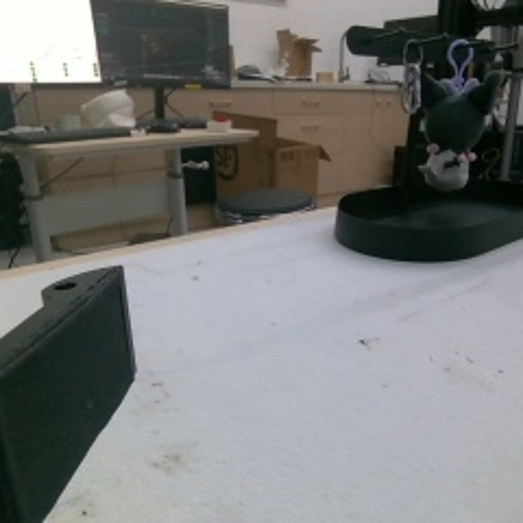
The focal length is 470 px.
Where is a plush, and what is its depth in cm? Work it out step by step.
Position in the image: (458, 103)
Endpoints: (459, 188), (461, 86)
Apparent size = sqrt((461 - 459)^2 + (188 - 86)^2) = 102 px
Real size ≈ 10.9 cm
Depth = focal length * real size / apparent size = 470 * 10.9 / 102 = 50.2 cm
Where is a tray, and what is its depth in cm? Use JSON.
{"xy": [397, 212], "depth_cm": 55.6}
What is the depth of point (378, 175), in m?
3.484
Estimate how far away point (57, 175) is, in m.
1.937
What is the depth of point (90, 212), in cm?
183.0
